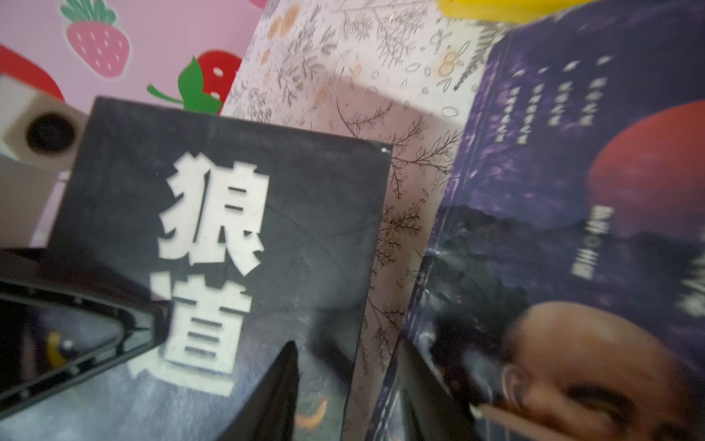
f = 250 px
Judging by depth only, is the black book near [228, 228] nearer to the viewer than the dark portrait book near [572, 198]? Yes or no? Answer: no
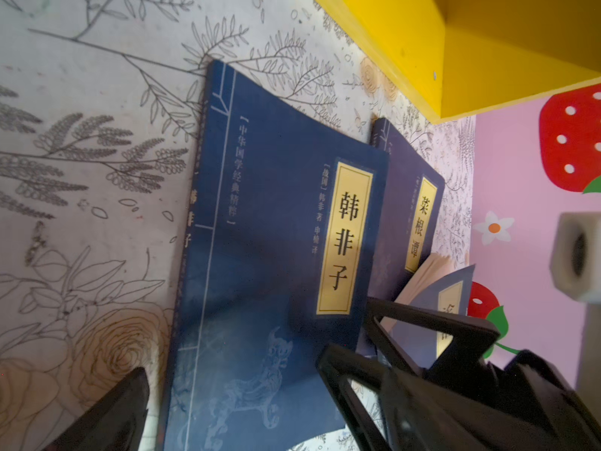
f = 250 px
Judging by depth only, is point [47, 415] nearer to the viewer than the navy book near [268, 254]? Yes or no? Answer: yes
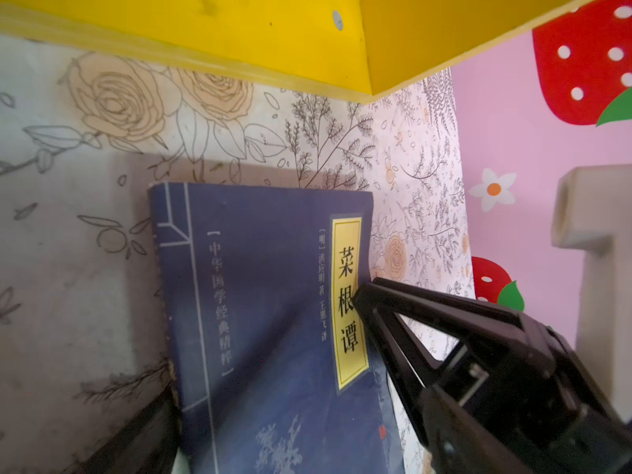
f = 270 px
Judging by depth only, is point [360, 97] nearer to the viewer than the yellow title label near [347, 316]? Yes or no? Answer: no
